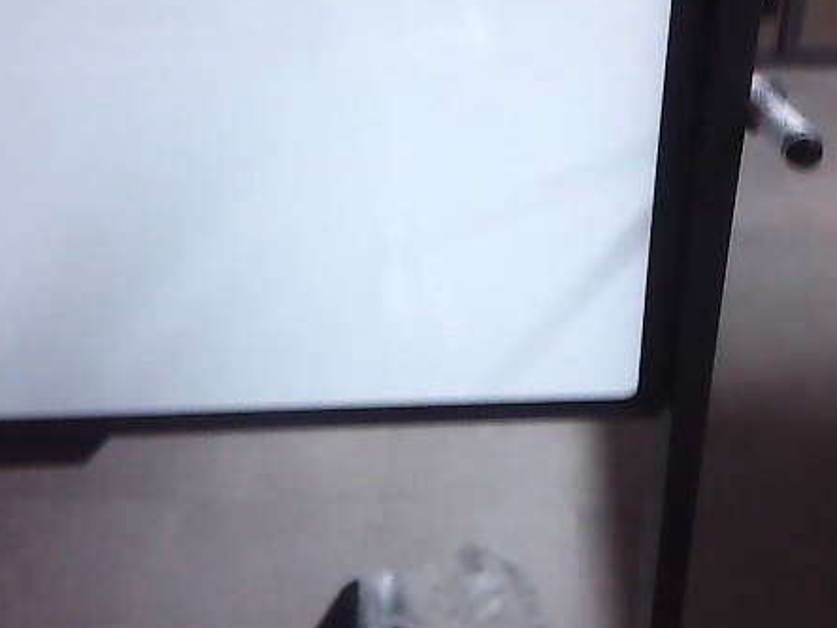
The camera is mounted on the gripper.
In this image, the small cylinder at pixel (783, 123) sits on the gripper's right.
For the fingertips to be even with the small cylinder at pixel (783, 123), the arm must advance 13 in.
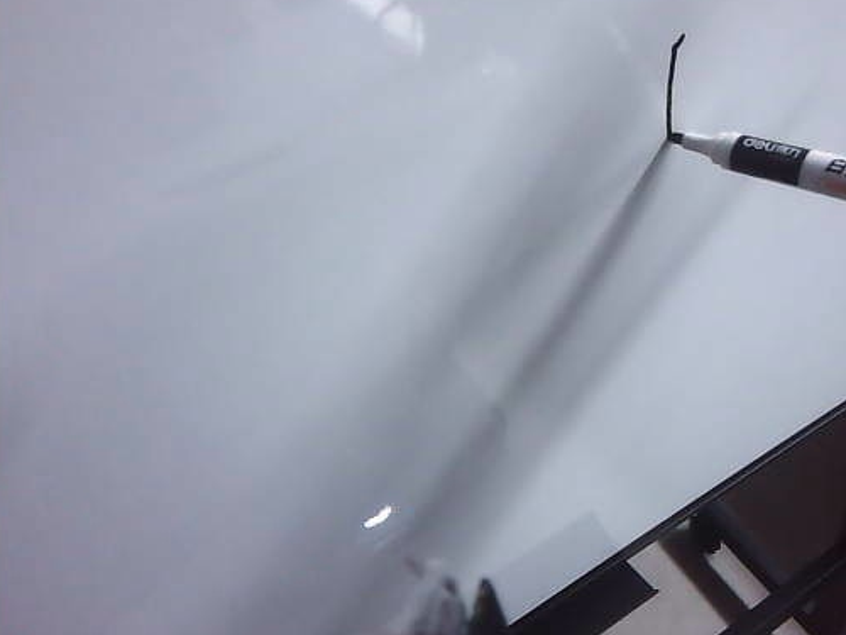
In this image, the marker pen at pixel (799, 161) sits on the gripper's right.
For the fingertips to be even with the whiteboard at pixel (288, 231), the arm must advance 6 in.
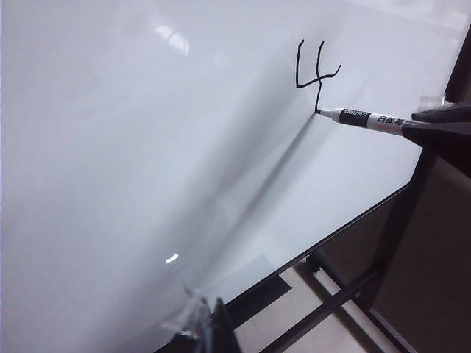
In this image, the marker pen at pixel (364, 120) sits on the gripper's right.
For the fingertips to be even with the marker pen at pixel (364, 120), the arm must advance 9 in.
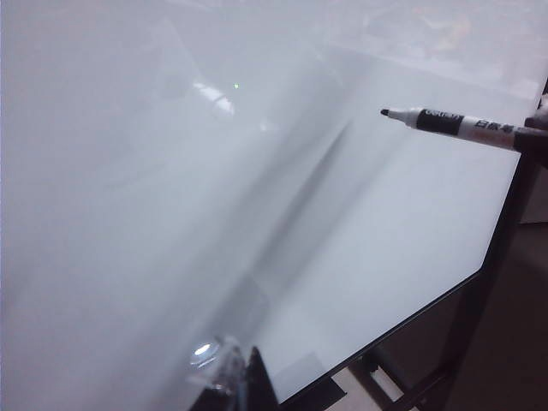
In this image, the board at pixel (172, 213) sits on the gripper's left.
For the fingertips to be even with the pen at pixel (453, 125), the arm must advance 7 in.
